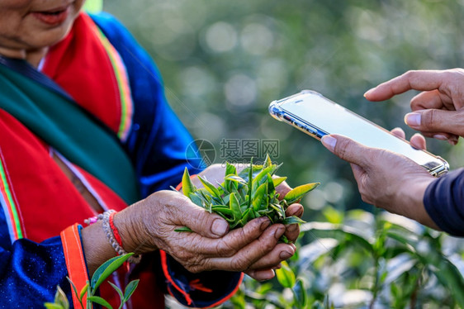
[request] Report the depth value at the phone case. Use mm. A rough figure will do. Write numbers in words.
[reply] Seven hundred thirty-six millimetres.
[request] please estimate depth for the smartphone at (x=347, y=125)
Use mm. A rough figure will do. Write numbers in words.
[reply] Seven hundred fifty-eight millimetres.
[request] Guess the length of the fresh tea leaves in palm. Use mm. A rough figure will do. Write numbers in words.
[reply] Ninety-five millimetres.
